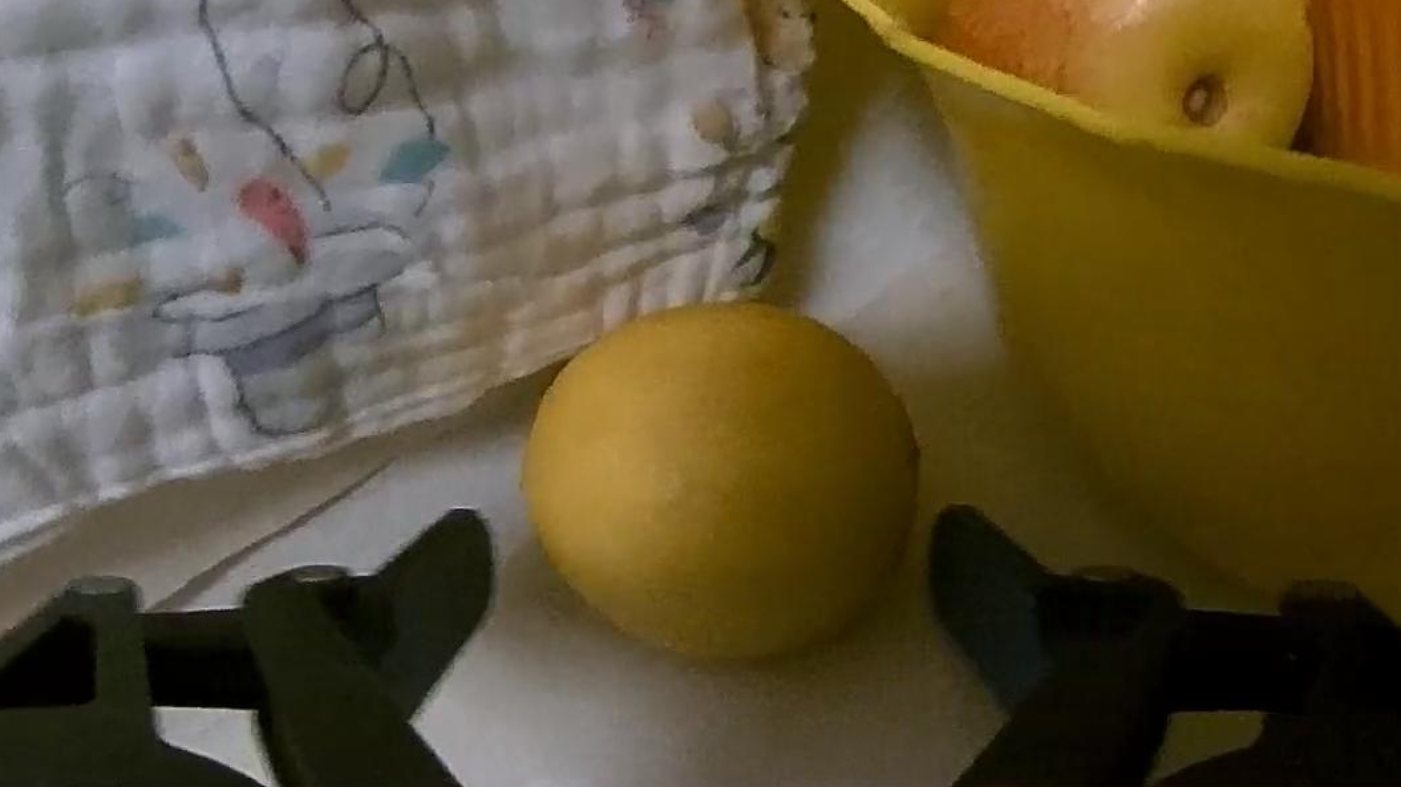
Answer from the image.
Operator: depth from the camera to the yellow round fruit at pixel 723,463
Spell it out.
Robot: Five inches
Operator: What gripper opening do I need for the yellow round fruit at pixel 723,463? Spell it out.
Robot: Two inches
